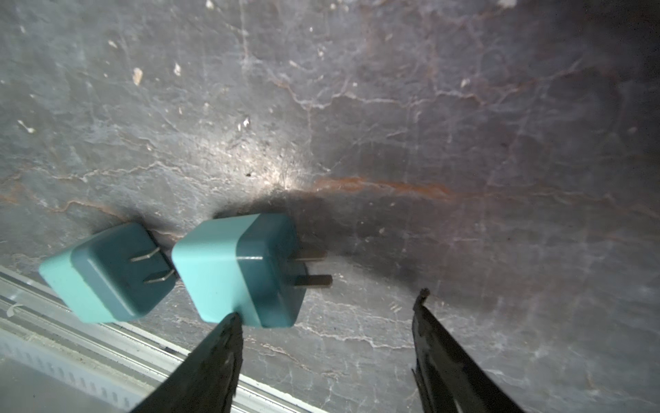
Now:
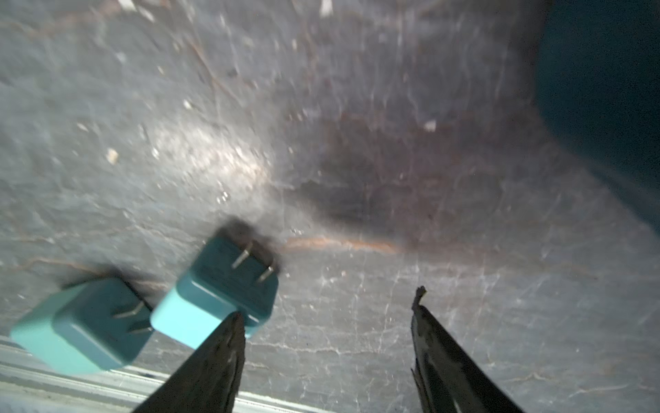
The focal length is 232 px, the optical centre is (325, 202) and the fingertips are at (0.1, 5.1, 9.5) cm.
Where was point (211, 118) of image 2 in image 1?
[234, 20]
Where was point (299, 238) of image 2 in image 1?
[329, 178]
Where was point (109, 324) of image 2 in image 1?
[125, 268]
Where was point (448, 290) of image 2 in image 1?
[528, 264]
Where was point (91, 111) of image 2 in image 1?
[120, 23]
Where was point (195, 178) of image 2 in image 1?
[216, 99]
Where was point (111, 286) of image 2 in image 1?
[132, 231]
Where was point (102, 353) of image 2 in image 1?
[115, 299]
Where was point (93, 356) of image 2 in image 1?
[106, 300]
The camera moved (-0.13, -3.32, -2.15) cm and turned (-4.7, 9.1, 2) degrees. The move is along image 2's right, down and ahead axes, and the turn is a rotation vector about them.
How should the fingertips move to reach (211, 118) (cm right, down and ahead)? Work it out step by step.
Same point in image 1: (234, 20)
Lens distortion: small
Corrected for the turn = (234, 20) rotated by (4.7, -9.1, -2) degrees = (171, -27)
Shift in y = -27 - 118 = -145 px
Pixels from centre = -27 - 202 = -229 px
Depth = (focal length * move down - pixels from centre * move ahead) / shift = (232 * (-3.32) - (-229) * (-2.15)) / (-145) = (-770.24 - 492.35) / (-145) = -1262.59 / (-145) = 8.7 cm
Right of the camera: about -4.3 cm
Down from the camera: about -2.9 cm
Offset = (right, down, depth) - fingertips = (-4.3, -2.9, 8.7) - (0.1, 5.1, 9.5) = (-4.4, -8.0, -0.8) cm
Between the fingers? no
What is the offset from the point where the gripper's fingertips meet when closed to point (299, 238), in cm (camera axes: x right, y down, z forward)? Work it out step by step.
Same point in image 1: (329, 178)
Lens distortion: small
Corrected for the turn = (329, 178) rotated by (4.7, -9.1, -2) degrees = (291, 159)
Shift in y = 159 - 238 = -79 px
Pixels from centre = 159 - 202 = -43 px
Depth = (focal length * move down - pixels from centre * move ahead) / shift = (232 * (-3.32) - (-43) * (-2.15)) / (-79) = (-770.24 - 92.45) / (-79) = -862.69 / (-79) = 10.9 cm
Right of the camera = (x - centre x) * depth / focal length = (299 - 325) * 10.9 / 232 = -1.2 cm
Down from the camera = (y - centre y) * depth / focal length = (238 - 202) * 10.9 / 232 = 1.7 cm
Offset = (right, down, depth) - fingertips = (-1.2, 1.7, 10.9) - (0.1, 5.1, 9.5) = (-1.3, -3.4, 1.4) cm
Between the fingers? no
